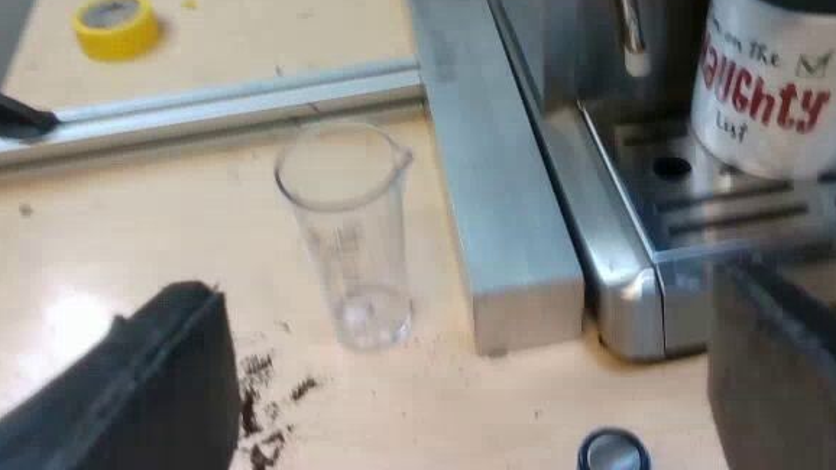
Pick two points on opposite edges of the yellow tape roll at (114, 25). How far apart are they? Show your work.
Physical size ~ 5.2 cm
Edge pixels: (79, 39), (153, 14)
Apparent size = sqrt((153 - 79)**2 + (39 - 14)**2) = 78 px
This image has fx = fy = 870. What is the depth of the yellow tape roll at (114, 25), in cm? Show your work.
Depth = focal length * physical size / apparent size = 870 * 5.2 / 78 = 58.0 cm
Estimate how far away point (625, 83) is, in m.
0.459
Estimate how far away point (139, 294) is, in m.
0.463
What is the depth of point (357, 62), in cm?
59.6
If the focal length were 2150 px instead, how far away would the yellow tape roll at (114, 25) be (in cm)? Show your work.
Depth = focal length * physical size / apparent size = 2150 * 5.2 / 78 = 143.3 cm
